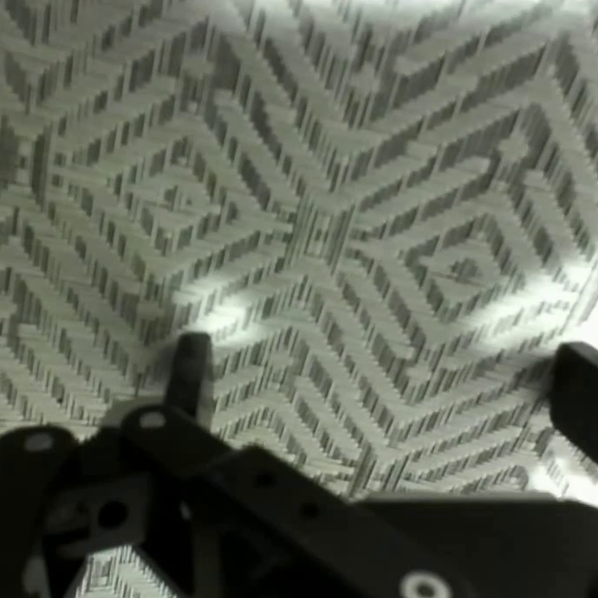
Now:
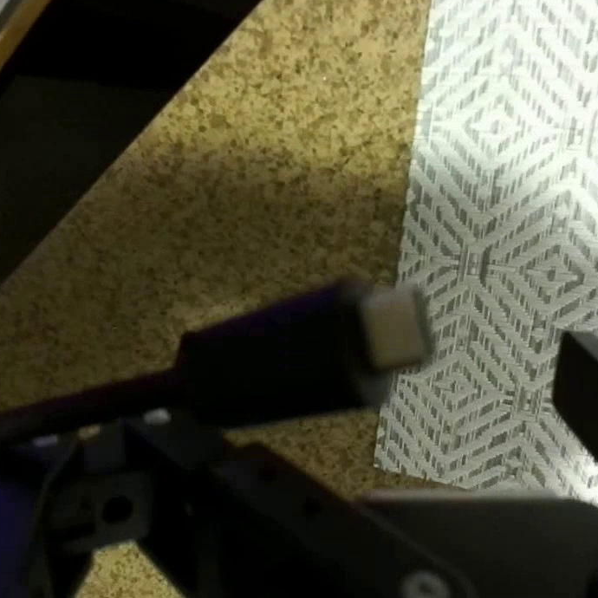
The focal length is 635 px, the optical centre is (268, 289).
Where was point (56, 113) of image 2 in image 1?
out of view
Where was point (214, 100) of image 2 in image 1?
out of view
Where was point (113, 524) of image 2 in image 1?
on the gripper
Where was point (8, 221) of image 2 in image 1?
out of view
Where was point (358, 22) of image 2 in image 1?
out of view
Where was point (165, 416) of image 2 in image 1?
on the gripper
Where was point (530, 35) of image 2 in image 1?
out of view
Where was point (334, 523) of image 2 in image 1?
on the gripper
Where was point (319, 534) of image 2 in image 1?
on the gripper
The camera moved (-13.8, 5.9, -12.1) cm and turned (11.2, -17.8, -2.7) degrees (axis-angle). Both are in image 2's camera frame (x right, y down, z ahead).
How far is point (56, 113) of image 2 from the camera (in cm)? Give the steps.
In image 1: out of view, so can't triangulate
Estimated depth ~ 139.7 cm
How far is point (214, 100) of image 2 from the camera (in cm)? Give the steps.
In image 1: out of view, so can't triangulate
Estimated depth ~ 32.6 cm
